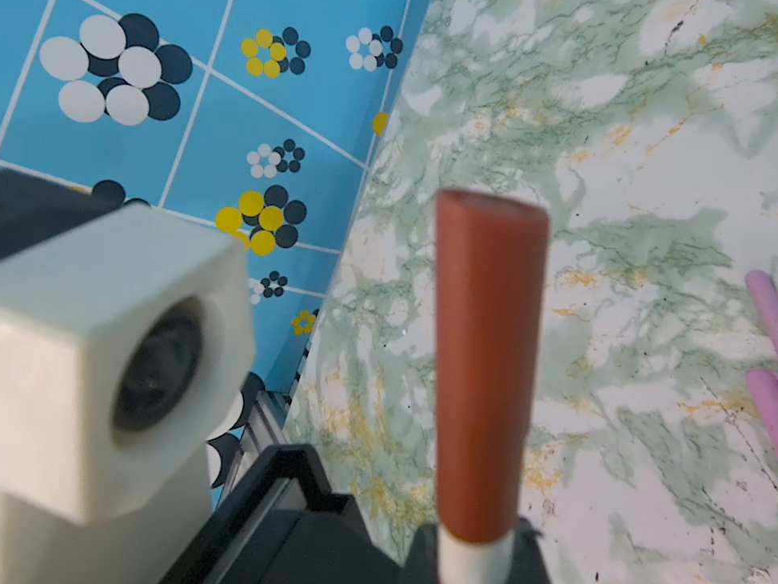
When painting this scene from back to front, would the pink cap at pixel (766, 383) be painted before the brown cap at pixel (494, 233)? Answer: Yes
Sliding a ruler held flat across the picture from its bottom edge upward, which of the brown cap at pixel (494, 233) or the pink cap at pixel (766, 383) does the ruler reach first? Answer: The pink cap
If the brown cap at pixel (494, 233) were pulled directly toward the pink cap at pixel (766, 383), would it move to the right or left in the image? Answer: Right
If objects were handed over in order from the top of the image to the bottom, which of the pink cap at pixel (766, 383) or the brown cap at pixel (494, 233) would be handed over last? Answer: The pink cap
If the pink cap at pixel (766, 383) were nudged slightly to the left from the camera's view, would the pink cap at pixel (766, 383) and the brown cap at pixel (494, 233) end up further apart or closer together? Answer: Closer together
Suppose both were swapped for identical balls at the same spots. Which ball would appear larger, the pink cap at pixel (766, 383) or the brown cap at pixel (494, 233)? Answer: The brown cap
